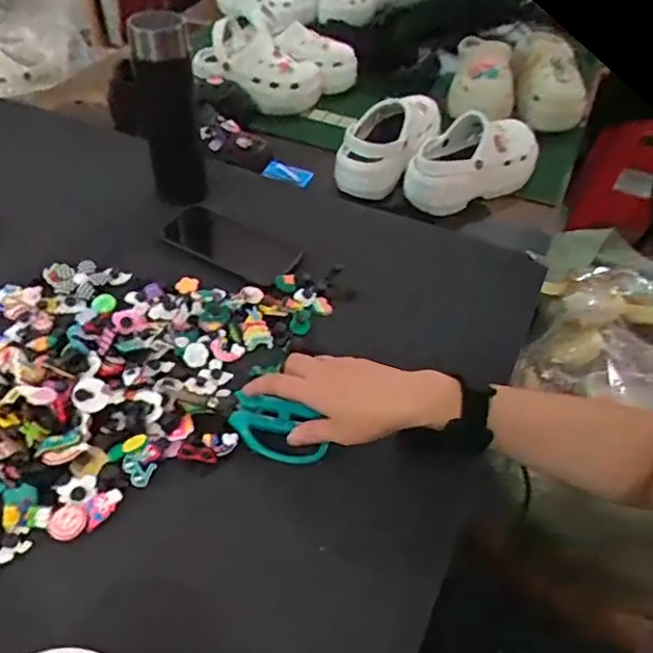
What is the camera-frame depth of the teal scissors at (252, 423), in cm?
51.7
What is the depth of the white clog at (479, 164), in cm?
93.6
